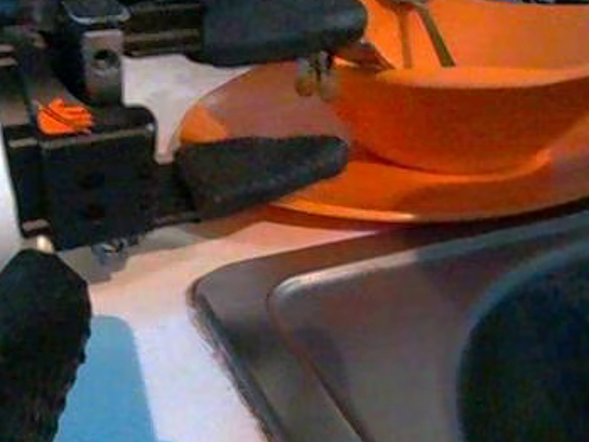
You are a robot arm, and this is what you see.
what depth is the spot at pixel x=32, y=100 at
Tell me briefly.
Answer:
The spot at pixel x=32, y=100 is at a depth of 16.2 centimetres.
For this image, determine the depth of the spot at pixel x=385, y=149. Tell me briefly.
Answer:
The spot at pixel x=385, y=149 is at a depth of 30.2 centimetres.
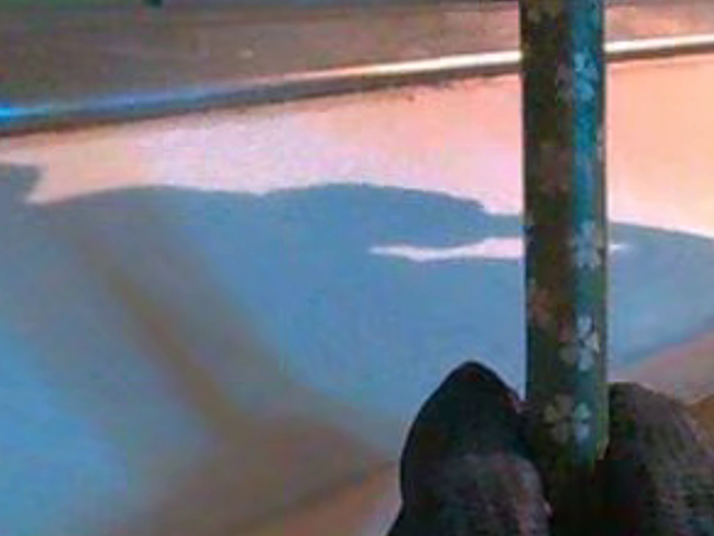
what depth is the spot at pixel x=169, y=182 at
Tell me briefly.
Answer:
The spot at pixel x=169, y=182 is at a depth of 14.9 centimetres.
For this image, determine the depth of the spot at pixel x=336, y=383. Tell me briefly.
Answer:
The spot at pixel x=336, y=383 is at a depth of 13.3 centimetres.
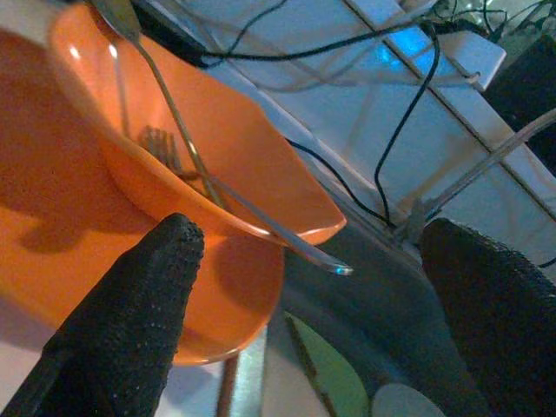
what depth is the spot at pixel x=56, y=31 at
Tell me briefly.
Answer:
The spot at pixel x=56, y=31 is at a depth of 16.8 centimetres.
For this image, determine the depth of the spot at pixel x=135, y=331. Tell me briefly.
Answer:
The spot at pixel x=135, y=331 is at a depth of 6.3 centimetres.
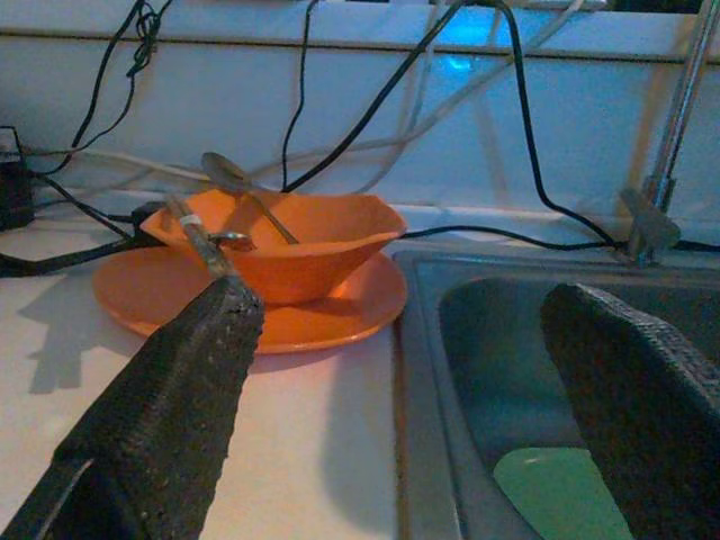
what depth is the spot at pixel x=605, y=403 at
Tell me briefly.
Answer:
The spot at pixel x=605, y=403 is at a depth of 7.7 centimetres.
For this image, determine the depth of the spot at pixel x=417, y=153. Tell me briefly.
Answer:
The spot at pixel x=417, y=153 is at a depth of 48.1 centimetres.
